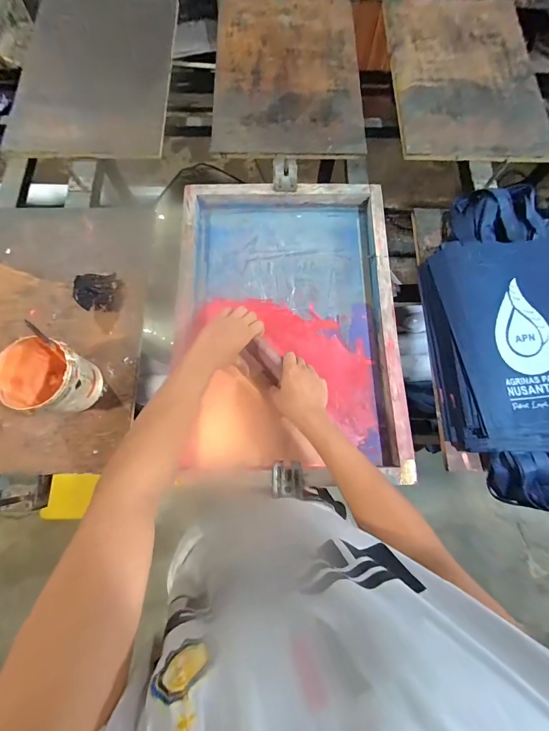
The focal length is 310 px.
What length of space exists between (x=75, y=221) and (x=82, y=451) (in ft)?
1.800

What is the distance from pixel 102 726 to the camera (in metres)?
0.172

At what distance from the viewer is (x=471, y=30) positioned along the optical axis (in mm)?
937

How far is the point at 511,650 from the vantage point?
0.766 ft

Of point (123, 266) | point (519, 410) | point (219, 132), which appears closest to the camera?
point (519, 410)

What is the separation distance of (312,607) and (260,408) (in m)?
0.393

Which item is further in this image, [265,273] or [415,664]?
[265,273]

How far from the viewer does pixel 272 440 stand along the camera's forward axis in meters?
0.614

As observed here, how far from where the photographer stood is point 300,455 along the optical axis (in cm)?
60.7

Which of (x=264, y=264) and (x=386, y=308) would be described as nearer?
(x=386, y=308)

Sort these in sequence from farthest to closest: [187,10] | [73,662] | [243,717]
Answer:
[187,10] > [73,662] > [243,717]

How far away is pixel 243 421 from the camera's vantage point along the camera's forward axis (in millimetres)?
625

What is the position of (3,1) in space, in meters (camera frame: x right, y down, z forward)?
(-0.845, -1.134, 0.973)

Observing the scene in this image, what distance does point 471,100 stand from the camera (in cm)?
84.2

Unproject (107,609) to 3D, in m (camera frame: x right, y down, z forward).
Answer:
(-0.119, 0.175, 0.223)

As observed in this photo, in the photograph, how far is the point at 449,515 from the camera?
1.475 m

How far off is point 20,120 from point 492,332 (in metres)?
1.310

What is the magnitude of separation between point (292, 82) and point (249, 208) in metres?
0.456

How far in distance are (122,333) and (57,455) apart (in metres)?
0.269

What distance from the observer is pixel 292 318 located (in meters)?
0.678

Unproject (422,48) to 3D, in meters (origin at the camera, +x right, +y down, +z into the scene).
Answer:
(0.434, -0.933, 0.917)

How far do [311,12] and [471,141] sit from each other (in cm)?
66.0

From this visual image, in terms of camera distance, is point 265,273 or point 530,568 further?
point 530,568
